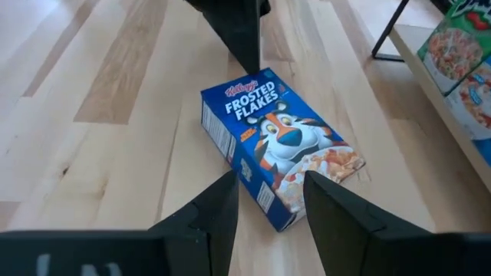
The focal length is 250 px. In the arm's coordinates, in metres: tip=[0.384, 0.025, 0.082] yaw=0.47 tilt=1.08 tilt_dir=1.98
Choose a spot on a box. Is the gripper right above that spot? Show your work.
Box: at (454, 50)
Going straight down, the gripper lands at: (249, 245)
Error right in the picture ≈ 0.181 m
Error up in the picture ≈ 0.151 m
Picture right, in the arm's axes = (cos(yaw), sin(yaw)) = (cos(0.47), sin(0.47)) = (0.892, 0.453)
Picture up, in the arm's axes = (-sin(yaw), cos(yaw)) = (-0.453, 0.892)
Move = error right * picture right + error up * picture up = 0.181 * (0.892, 0.453) + 0.151 * (-0.453, 0.892) = (0.093, 0.217) m
Target = tip + move = (0.384, 0.025) + (0.093, 0.217) = (0.477, 0.242) m
Length of the move = sqrt(0.093^2 + 0.217^2) = 0.236 m
Lined up (within 0.02 m)? 0.236 >= 0.02, so no
